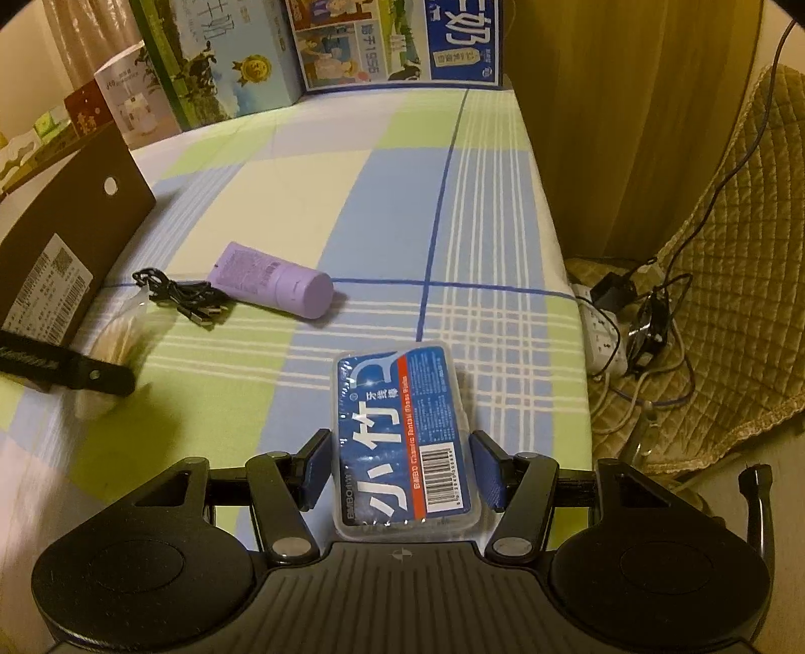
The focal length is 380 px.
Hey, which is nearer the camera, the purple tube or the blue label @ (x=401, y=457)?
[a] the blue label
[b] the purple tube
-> [a]
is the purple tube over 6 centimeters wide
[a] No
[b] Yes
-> [a]
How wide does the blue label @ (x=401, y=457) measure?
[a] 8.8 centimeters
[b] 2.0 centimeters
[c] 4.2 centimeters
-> [c]
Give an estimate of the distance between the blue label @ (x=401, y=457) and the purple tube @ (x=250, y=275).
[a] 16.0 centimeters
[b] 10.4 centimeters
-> [a]
